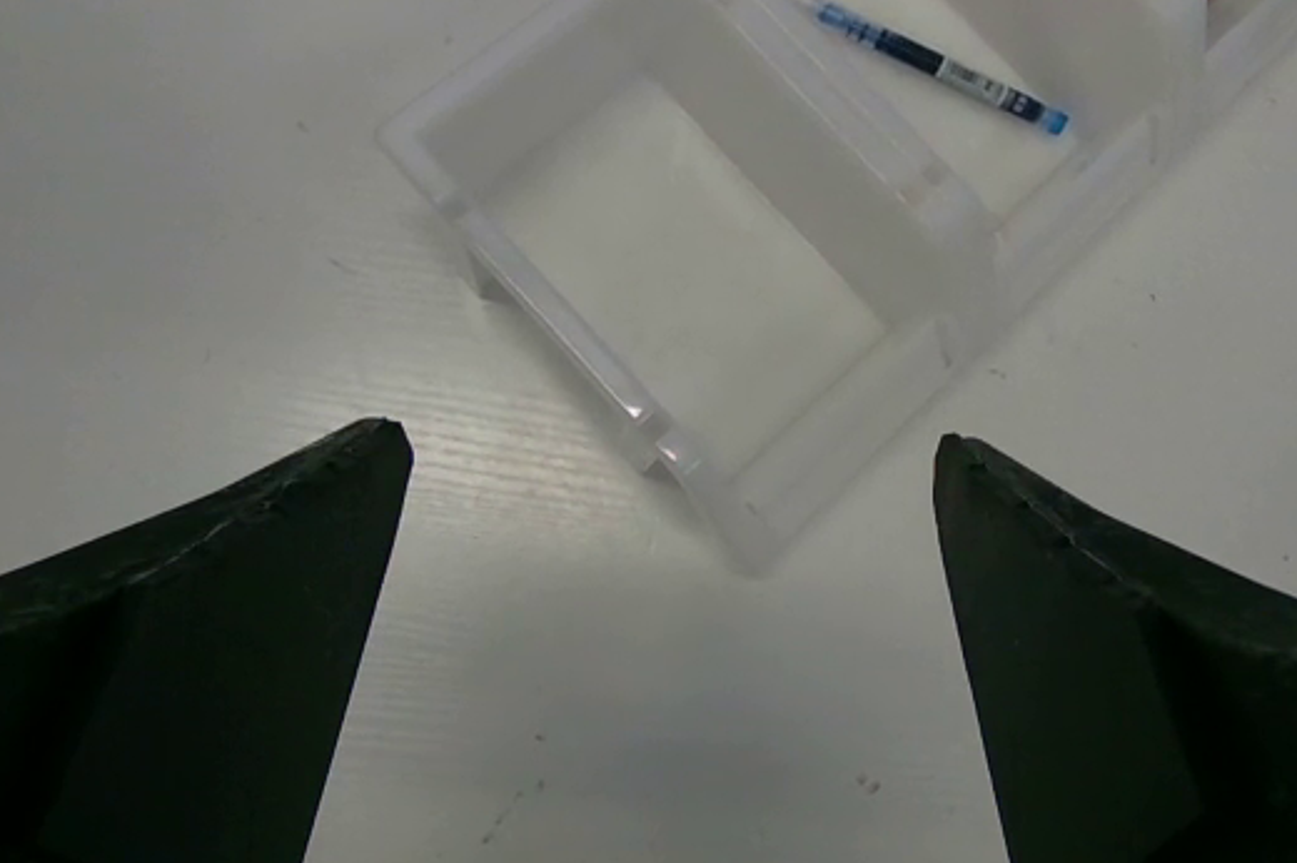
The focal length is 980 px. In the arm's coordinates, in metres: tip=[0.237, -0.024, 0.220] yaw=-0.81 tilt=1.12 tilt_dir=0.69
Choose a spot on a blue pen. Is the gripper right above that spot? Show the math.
Blue pen: at (889, 43)
Where the gripper would land: (602, 523)
Error right in the image ≈ 0.109 m
Error up in the image ≈ 0.193 m
Image right, in the arm's axes = (cos(yaw), sin(yaw)) = (cos(-0.81), sin(-0.81)) = (0.689, -0.724)
Image up, in the arm's axes = (-sin(yaw), cos(yaw)) = (0.724, 0.689)
Move = error right × image right + error up × image up = 0.109 × (0.689, -0.724) + 0.193 × (0.724, 0.689) = (0.215, 0.054) m
Target = tip + move = (0.237, -0.024) + (0.215, 0.054) = (0.452, 0.030) m
Distance to move = √(0.215² + 0.054²) = 0.222 m
Lined up (within 0.02 m)? 0.222 ≥ 0.02, so no
